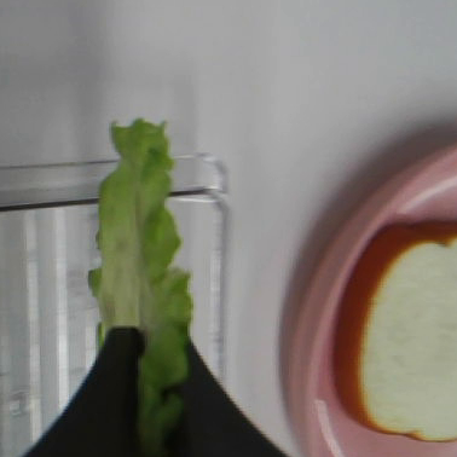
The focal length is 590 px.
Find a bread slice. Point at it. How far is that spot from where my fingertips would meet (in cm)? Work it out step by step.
Where the fingertips would meet: pixel (142, 369), depth ≈ 12.1 cm
Bread slice: pixel (433, 336), depth ≈ 27.0 cm
Forward = object depth - fingertip depth = 27.0 - 12.1 = 14.9 cm
Right of the fingertips ≈ 13.1 cm
Down from the fingertips ≈ 2.4 cm
Distance = √(forward² + right² + down²) = √(14.9² + 13.1² + 2.4²) = 20.0 cm
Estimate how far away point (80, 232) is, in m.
0.237
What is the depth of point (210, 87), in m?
0.246
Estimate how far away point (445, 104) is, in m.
0.283
